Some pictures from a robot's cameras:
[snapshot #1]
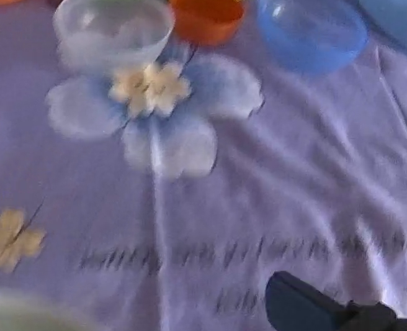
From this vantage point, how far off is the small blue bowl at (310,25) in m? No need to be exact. Approximately 0.43 metres.
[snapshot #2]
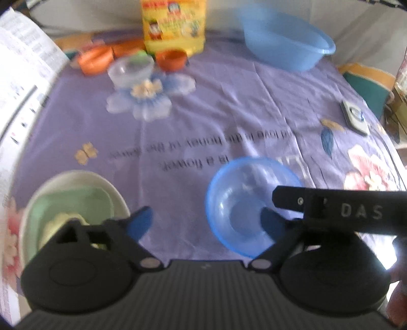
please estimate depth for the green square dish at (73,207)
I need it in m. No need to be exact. Approximately 0.19 metres.
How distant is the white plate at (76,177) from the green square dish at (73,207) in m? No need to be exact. Approximately 0.04 metres.
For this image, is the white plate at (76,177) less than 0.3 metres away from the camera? Yep.
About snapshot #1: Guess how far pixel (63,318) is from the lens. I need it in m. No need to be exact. Approximately 0.21 metres.
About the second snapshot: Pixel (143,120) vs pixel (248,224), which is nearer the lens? Pixel (248,224).
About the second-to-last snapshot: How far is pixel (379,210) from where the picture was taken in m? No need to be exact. Approximately 0.32 metres.
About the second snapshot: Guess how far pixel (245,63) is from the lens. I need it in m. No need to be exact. Approximately 0.39 metres.
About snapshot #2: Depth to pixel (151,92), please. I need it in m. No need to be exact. Approximately 0.32 metres.
